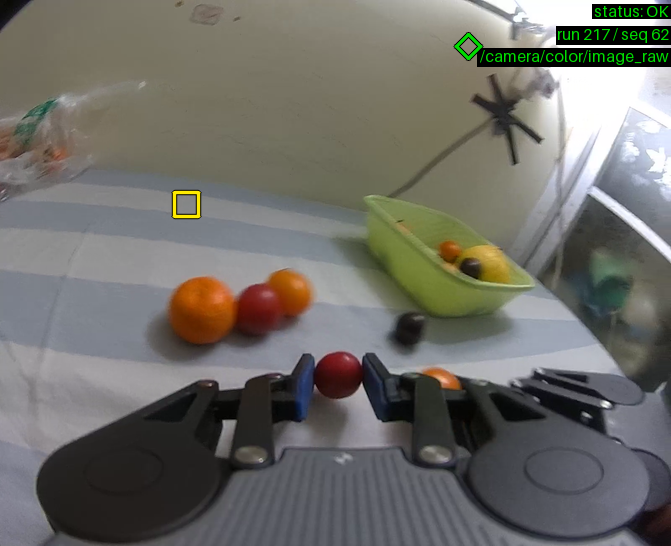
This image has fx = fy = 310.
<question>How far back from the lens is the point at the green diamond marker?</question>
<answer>Close to 0.347 metres.</answer>
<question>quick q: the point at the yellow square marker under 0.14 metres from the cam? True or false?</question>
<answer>False</answer>
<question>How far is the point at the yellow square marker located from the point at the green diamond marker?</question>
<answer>It comes to 0.462 metres.</answer>
